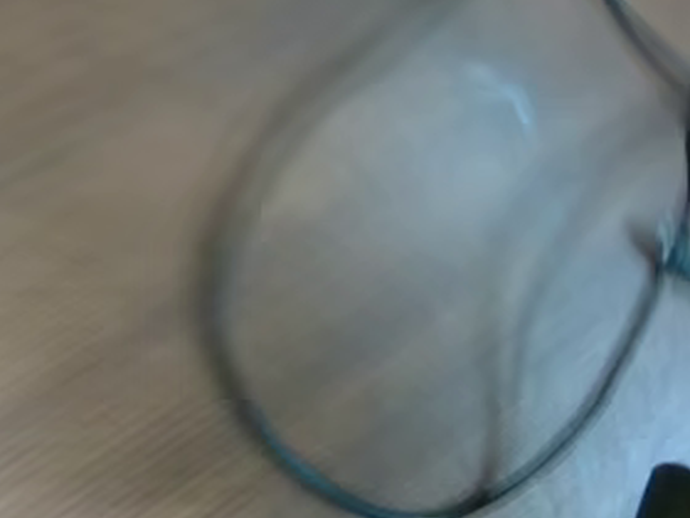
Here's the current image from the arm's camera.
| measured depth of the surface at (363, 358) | 0.22 metres |
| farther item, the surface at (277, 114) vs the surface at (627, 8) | The surface at (627, 8) |
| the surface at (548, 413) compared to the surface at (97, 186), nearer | The surface at (97, 186) |
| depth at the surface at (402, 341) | 0.23 metres |
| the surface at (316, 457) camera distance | 0.22 metres |
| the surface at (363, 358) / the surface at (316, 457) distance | 0.03 metres |
